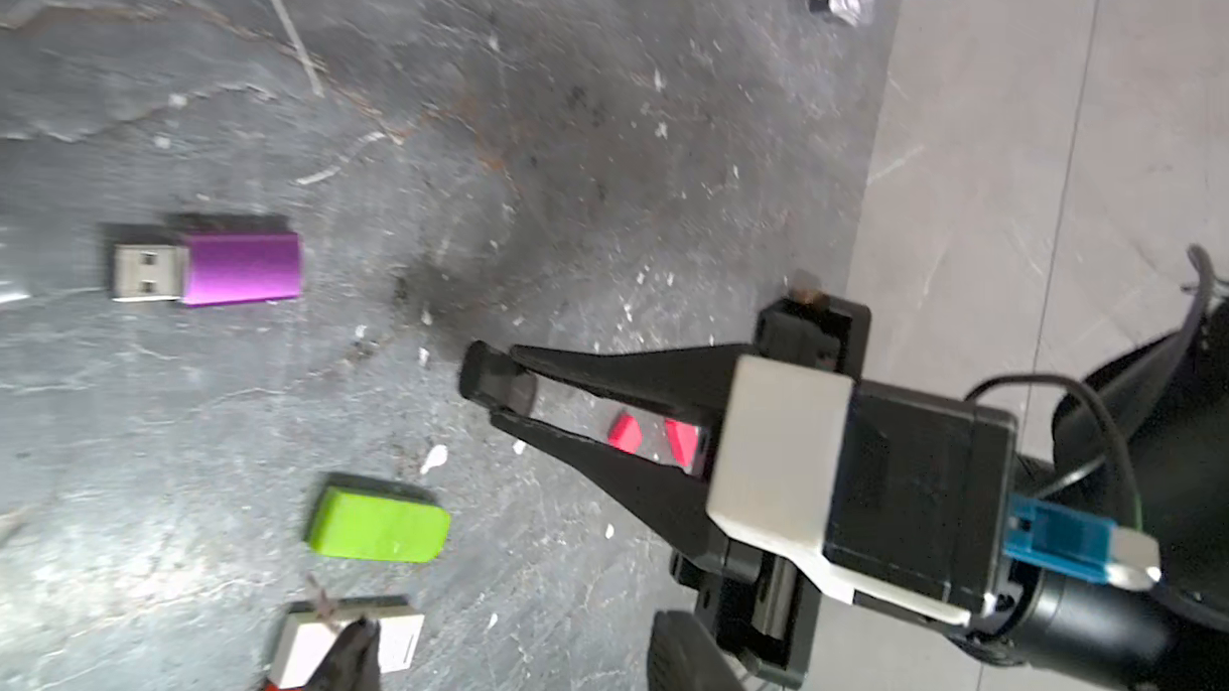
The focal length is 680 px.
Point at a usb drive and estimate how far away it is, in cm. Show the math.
Pixel: (211, 269)
Endpoints: (112, 269), (300, 269)
Span in pixels = 300 − 112 = 188 px
Physical span ≈ 4.4 cm
Depth = focal length × physical span / span in pixels = 680 × 4.4 / 188 = 15.9 cm
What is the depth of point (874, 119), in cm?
75.4
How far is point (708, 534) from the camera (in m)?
0.186
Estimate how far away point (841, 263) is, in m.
0.720
